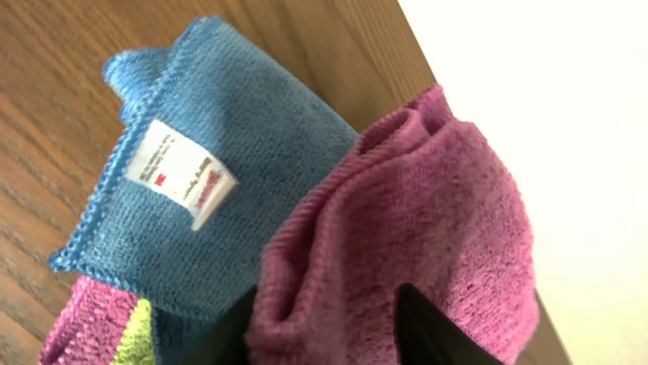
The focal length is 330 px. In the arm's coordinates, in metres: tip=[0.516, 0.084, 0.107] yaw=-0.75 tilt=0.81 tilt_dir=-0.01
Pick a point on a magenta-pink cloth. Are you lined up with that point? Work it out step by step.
Magenta-pink cloth: at (84, 338)
Spot straight below the gripper: (201, 250)
Offset right in the picture ≈ -0.053 m
Offset up in the picture ≈ -0.022 m
Picture right, in the arm's axes = (cos(yaw), sin(yaw)) = (cos(-0.75), sin(-0.75)) = (0.732, -0.682)
Picture up, in the arm's axes = (-sin(yaw), cos(yaw)) = (0.682, 0.732)
Move = offset right · picture right + offset up · picture up = -0.053 · (0.732, -0.682) + (-0.022) · (0.682, 0.732) = (-0.054, 0.020) m
New position = tip + move = (0.516, 0.084) + (-0.054, 0.020) = (0.462, 0.104) m
Distance to move = √((-0.054)² + 0.020²) = 0.058 m
Lined up (within 0.02 m)? 0.058 ≥ 0.02, so no
